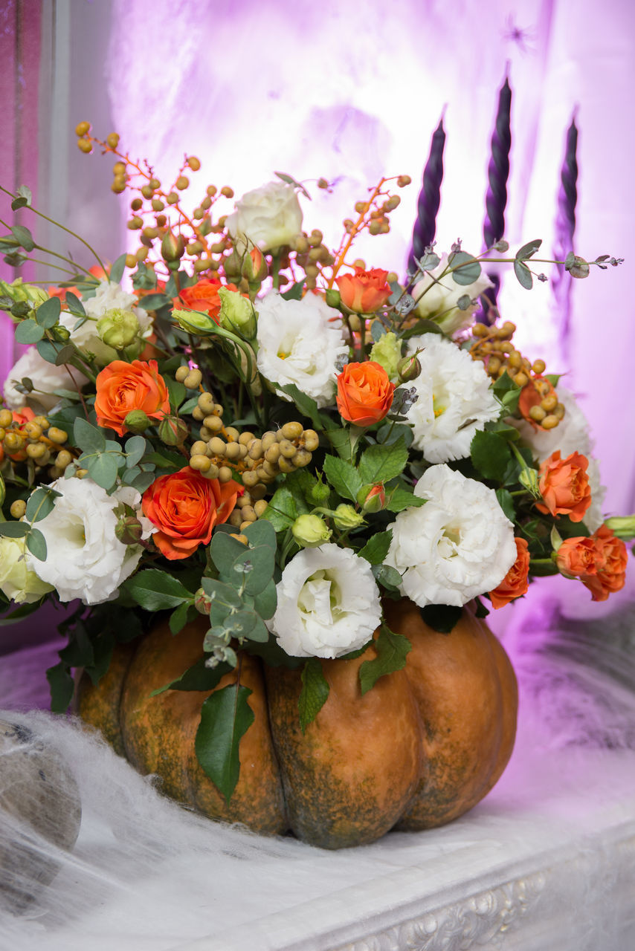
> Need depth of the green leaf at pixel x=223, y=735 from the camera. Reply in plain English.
Approximately 26.9 in.
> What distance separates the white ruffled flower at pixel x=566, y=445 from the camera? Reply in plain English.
The camera is 32.6 in from the white ruffled flower at pixel x=566, y=445.
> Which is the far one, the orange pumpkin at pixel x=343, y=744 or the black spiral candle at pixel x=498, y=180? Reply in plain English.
The black spiral candle sits farther back.
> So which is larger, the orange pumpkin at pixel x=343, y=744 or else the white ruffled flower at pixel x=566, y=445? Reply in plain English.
the orange pumpkin
